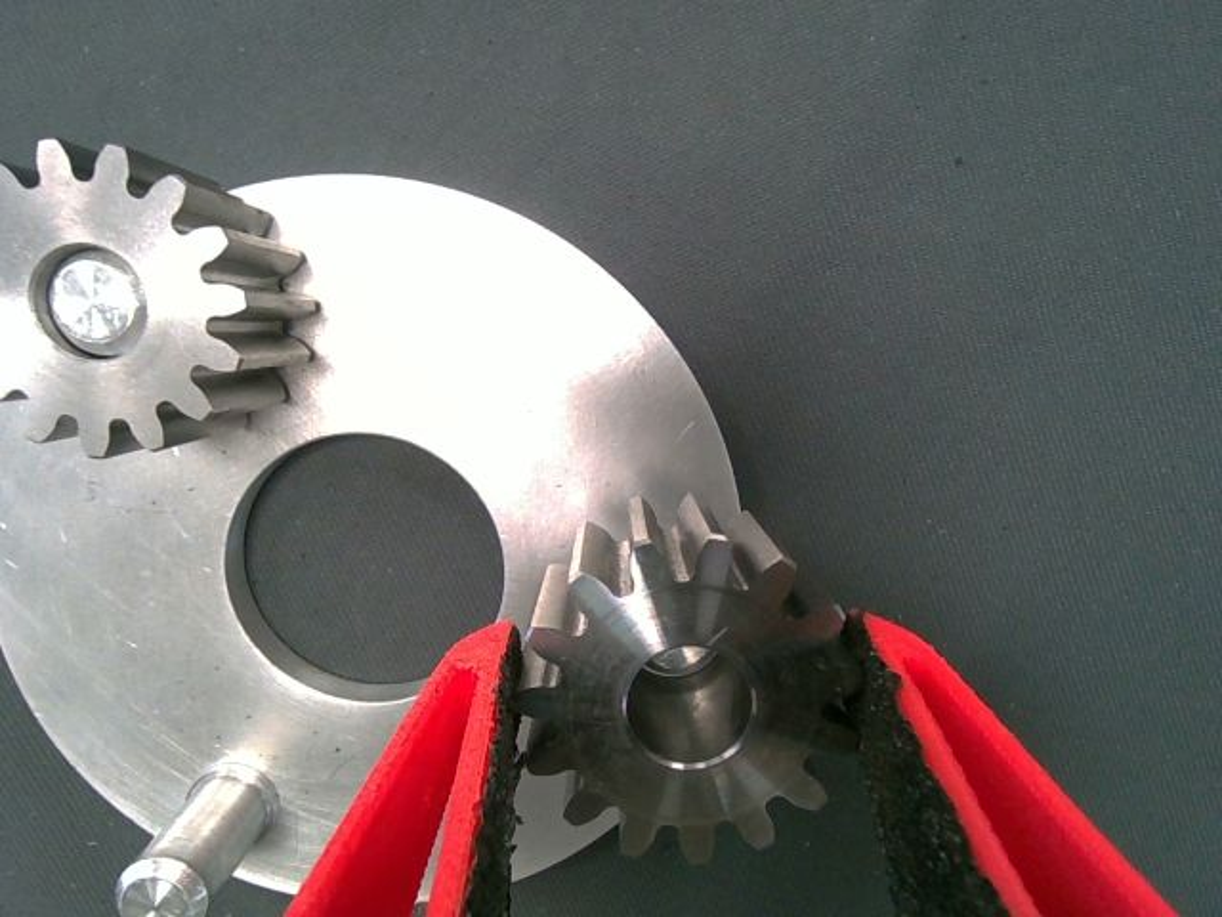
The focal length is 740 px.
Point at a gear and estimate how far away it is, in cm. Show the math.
Position in the image: (146, 306)
Opposite edges: (158, 161), (158, 447)
Apparent size = 447 - 161 = 286 px
Actual size: about 3.9 cm
Depth = focal length * actual size / apparent size = 740 * 3.9 / 286 = 10.1 cm
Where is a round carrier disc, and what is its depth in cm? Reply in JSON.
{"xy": [472, 339], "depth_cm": 12.4}
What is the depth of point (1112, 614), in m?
0.145
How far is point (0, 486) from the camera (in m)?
0.125
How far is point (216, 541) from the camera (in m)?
0.129
